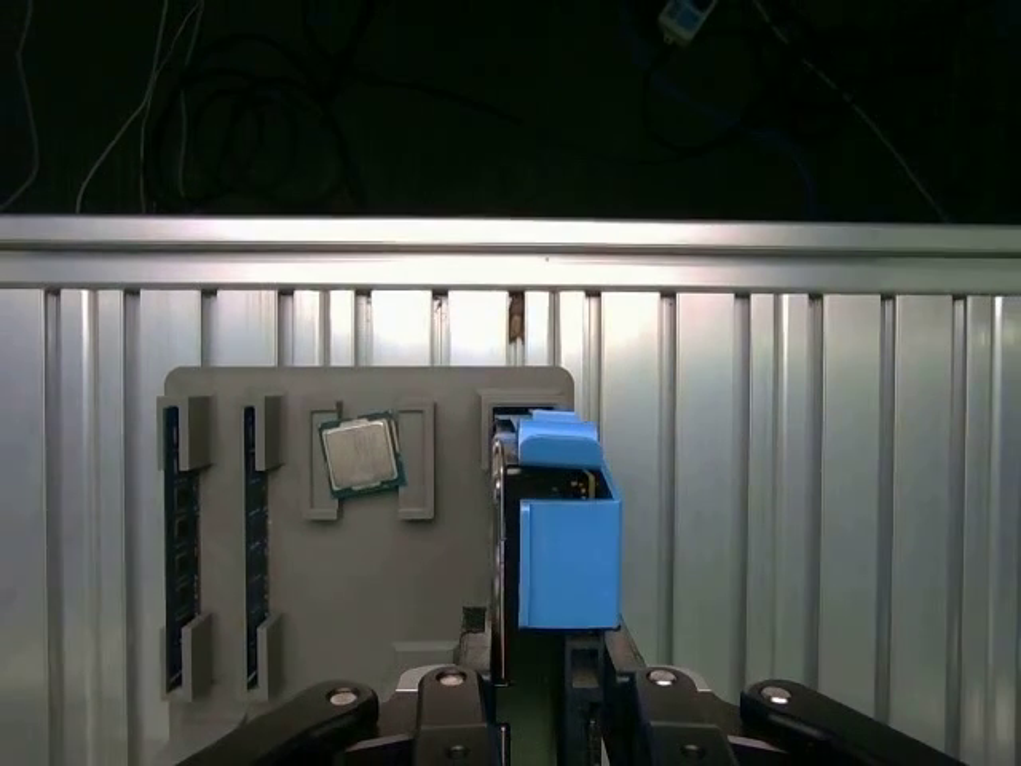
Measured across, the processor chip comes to 1.4 in.
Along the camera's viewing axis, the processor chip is 12.1 in out.
